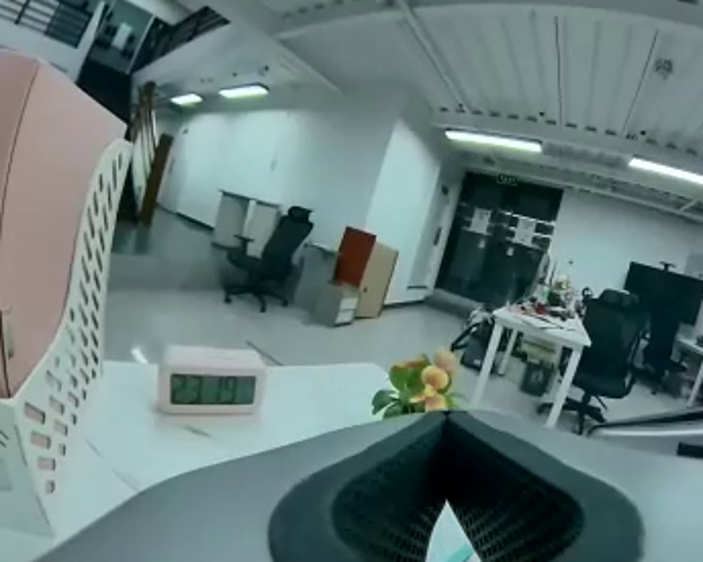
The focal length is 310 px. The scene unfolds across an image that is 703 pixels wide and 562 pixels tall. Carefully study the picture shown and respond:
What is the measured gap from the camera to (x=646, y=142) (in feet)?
6.962

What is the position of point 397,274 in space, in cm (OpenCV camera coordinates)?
(59.2, -7.8, 401.4)

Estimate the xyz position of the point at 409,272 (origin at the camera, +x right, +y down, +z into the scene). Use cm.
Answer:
(79.3, -11.0, 421.2)

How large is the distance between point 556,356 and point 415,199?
2.569 metres

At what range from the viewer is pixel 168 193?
5079 mm

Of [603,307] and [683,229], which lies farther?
[683,229]

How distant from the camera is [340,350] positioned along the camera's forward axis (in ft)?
8.373

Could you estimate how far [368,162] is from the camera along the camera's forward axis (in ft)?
10.886

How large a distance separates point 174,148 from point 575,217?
653.0 centimetres

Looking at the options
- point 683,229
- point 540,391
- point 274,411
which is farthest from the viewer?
point 683,229

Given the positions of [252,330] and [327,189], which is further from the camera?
[327,189]

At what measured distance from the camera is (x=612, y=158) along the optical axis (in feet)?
9.122

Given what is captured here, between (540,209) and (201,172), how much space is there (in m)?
5.203

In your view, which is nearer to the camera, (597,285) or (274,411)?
(274,411)

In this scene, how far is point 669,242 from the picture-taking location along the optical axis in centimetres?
276.0

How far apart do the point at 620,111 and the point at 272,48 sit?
3628 millimetres

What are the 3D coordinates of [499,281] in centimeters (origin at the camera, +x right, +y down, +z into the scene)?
(209.4, 1.9, 404.2)

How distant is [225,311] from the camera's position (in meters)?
2.737

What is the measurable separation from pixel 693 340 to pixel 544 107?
12.089ft

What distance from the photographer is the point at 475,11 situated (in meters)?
1.486

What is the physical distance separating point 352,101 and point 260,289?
8.029 feet

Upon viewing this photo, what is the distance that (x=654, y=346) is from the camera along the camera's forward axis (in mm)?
2600

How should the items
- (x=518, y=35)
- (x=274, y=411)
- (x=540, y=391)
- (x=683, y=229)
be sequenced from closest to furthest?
(x=274, y=411), (x=518, y=35), (x=540, y=391), (x=683, y=229)
